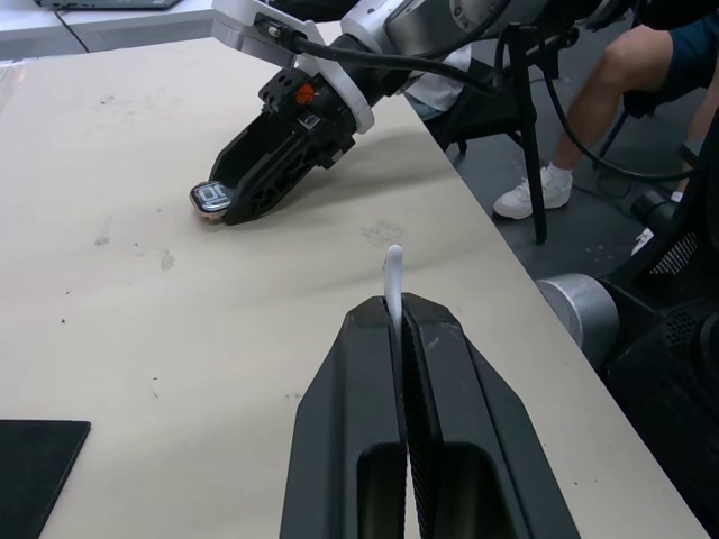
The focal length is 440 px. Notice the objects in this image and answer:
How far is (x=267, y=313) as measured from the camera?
24.6 centimetres

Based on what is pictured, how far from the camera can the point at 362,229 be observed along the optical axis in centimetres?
29.3

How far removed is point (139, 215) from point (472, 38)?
0.824 feet

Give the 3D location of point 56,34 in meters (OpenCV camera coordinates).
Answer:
(-0.536, -0.413, 0.775)

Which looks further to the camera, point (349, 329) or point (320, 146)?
point (320, 146)

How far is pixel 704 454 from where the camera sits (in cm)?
26.2

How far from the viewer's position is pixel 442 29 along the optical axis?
10.56 inches

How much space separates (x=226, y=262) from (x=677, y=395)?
11.90 inches

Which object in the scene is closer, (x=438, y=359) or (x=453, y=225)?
(x=438, y=359)

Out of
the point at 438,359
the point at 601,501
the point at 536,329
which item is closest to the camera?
the point at 438,359

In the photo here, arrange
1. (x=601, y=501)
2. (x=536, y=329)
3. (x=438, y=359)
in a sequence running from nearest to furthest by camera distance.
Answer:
(x=438, y=359)
(x=601, y=501)
(x=536, y=329)

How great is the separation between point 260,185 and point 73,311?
13.1 centimetres

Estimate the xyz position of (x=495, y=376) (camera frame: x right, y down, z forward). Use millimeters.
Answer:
(22, 18, 71)

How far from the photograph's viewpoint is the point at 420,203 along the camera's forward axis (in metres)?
0.313

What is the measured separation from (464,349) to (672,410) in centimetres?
29.4

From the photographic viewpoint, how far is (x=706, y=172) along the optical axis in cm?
36.5

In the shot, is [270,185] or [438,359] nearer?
[438,359]

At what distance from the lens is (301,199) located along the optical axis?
0.317 meters

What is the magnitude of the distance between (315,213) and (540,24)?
19.3cm

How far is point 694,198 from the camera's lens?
0.382 metres

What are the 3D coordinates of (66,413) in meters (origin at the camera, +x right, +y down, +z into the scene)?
(-0.138, 0.070, 0.207)

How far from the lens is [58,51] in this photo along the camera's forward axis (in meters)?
0.791

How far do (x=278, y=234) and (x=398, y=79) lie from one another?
5.12 inches
